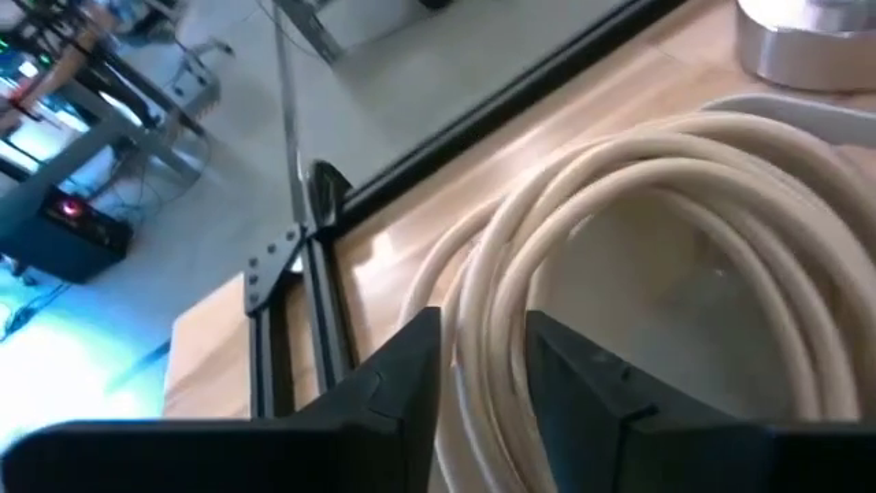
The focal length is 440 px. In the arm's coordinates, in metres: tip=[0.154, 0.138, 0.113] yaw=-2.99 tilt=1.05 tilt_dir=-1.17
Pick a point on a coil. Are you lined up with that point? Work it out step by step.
Coil: at (479, 315)
Spot straight below the gripper: (487, 334)
Gap right in the picture ≈ -0.001 m
Gap up in the picture ≈ 0.005 m
Picture right, in the arm's axes = (cos(yaw), sin(yaw)) = (cos(-2.99), sin(-2.99)) = (-0.989, -0.151)
Picture up, in the arm's axes = (-sin(yaw), cos(yaw)) = (0.151, -0.989)
Move = gap right × picture right + gap up × picture up = -0.001 × (-0.989, -0.151) + 0.005 × (0.151, -0.989) = (0.002, -0.005) m
Target = tip + move = (0.154, 0.138) + (0.002, -0.005) = (0.156, 0.133) m
Length of the move = √(0.002² + (-0.005)²) = 0.005 m
Lined up (within 0.02 m)? 0.005 < 0.02, so yes
